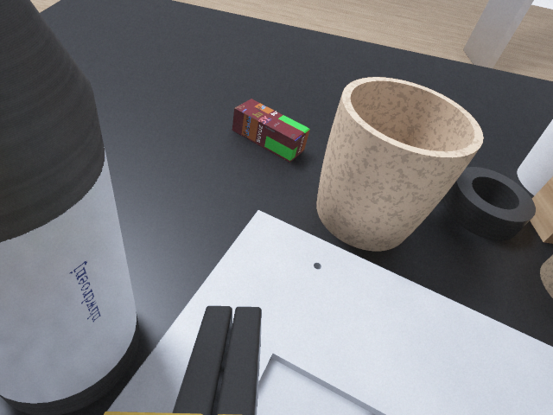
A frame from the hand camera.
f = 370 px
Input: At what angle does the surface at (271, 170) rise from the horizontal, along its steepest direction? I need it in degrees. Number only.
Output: 0
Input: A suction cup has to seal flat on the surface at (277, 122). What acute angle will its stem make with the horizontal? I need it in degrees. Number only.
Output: 90
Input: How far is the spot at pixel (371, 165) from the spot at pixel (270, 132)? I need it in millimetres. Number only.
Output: 103
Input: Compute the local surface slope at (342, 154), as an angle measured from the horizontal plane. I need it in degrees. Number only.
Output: 88
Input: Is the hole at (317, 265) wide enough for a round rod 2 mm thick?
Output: yes
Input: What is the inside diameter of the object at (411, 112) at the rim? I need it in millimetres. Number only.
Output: 64
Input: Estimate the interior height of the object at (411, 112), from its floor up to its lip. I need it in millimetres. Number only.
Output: 73
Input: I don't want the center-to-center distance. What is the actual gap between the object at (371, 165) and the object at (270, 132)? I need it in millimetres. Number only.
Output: 29
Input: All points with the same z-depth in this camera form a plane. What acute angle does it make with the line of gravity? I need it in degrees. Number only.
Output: 45
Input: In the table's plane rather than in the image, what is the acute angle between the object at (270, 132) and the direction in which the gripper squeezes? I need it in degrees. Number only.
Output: 33
